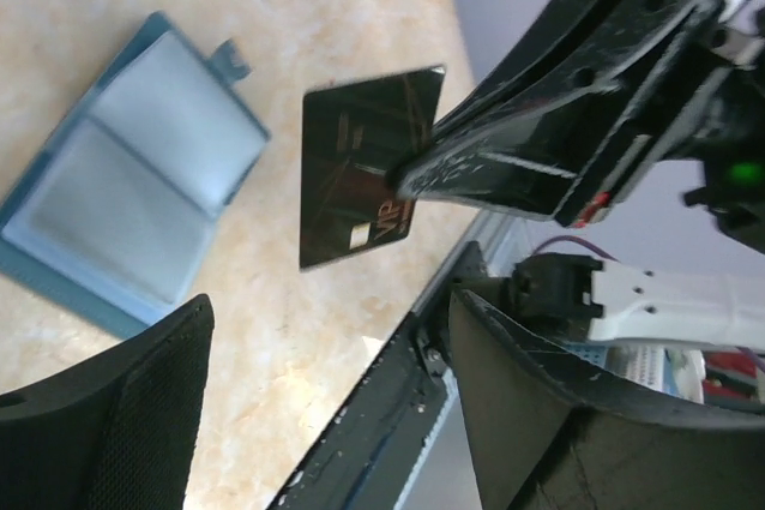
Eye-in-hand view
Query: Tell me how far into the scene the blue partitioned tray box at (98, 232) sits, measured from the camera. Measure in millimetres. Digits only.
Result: 247
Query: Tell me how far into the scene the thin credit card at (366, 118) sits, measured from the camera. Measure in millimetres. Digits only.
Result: 179
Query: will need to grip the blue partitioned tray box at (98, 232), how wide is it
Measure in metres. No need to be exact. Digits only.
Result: 0.10
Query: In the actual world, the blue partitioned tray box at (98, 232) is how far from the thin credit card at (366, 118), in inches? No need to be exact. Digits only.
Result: 6
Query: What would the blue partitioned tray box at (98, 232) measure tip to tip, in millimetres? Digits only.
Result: 162
